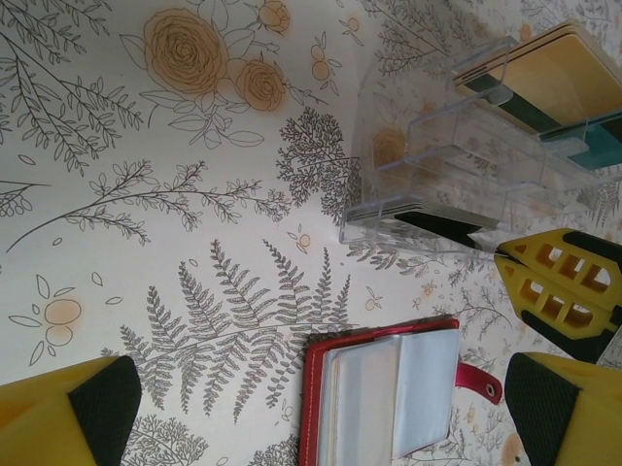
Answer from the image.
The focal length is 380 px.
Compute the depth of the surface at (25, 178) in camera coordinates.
It's roughly 14.7 cm from the lens.
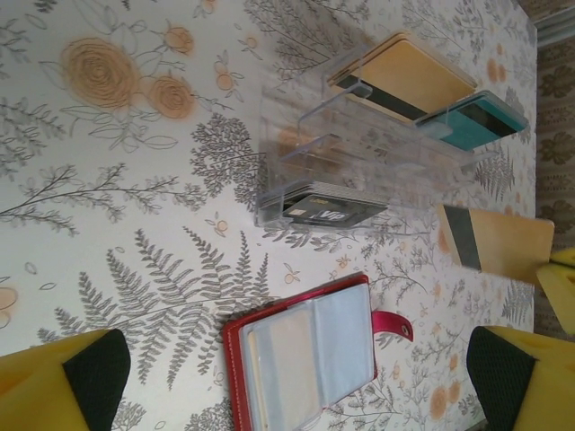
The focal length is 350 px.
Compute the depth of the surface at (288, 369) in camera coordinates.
It's roughly 26.8 cm from the lens.
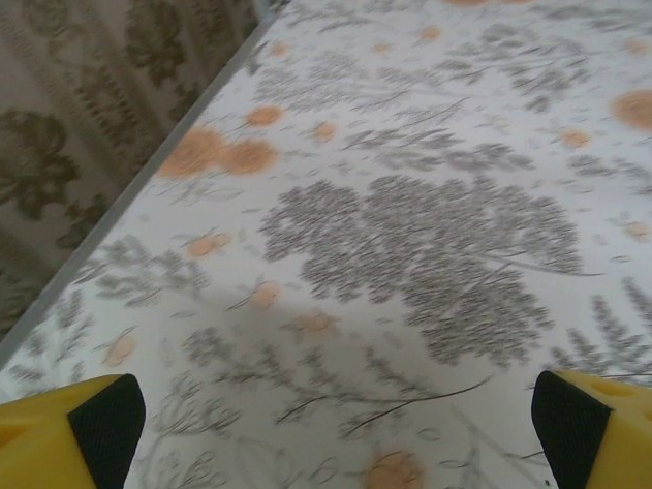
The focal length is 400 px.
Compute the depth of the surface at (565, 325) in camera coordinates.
It's roughly 16.8 cm from the lens.
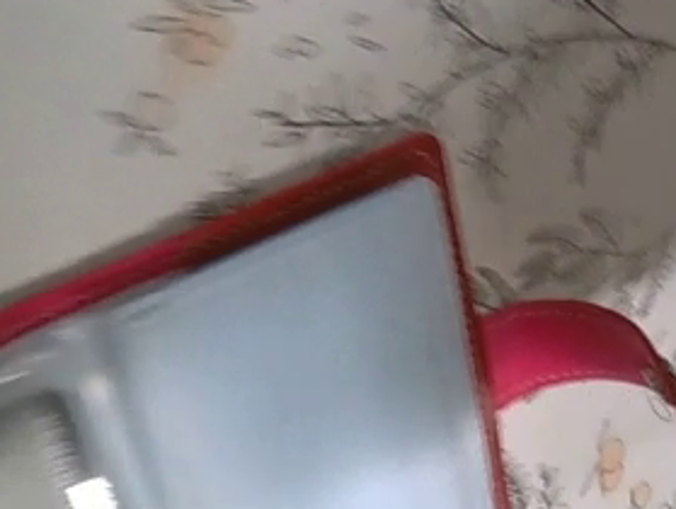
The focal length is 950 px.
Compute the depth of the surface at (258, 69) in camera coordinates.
It's roughly 15.6 cm from the lens.
